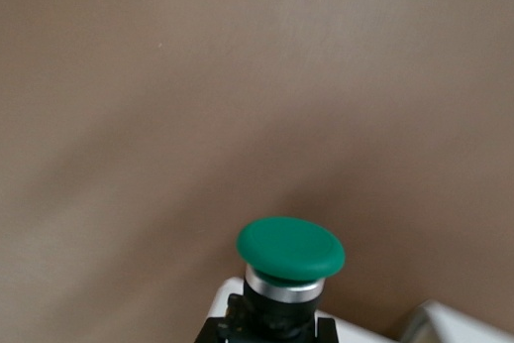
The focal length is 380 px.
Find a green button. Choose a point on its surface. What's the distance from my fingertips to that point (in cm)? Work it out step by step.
Where the fingertips would meet: at (272, 341), depth ≈ 16.4 cm
Green button: at (291, 249), depth ≈ 13.3 cm
Forward = object depth - fingertip depth = 13.3 - 16.4 = -3.1 cm
Right of the fingertips ≈ 0.9 cm
Down from the fingertips ≈ -4.3 cm
Distance = √(forward² + right² + down²) = √((-3.1)² + 0.9² + (-4.3)²) = 5.4 cm
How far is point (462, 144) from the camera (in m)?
0.33
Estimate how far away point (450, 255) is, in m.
0.36
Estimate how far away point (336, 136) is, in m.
0.33
